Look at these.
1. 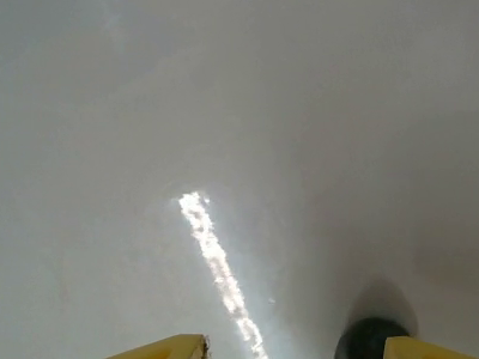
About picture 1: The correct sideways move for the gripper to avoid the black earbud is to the left.
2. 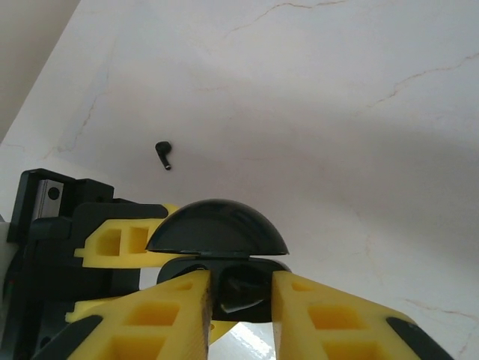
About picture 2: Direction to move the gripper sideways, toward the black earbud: left.
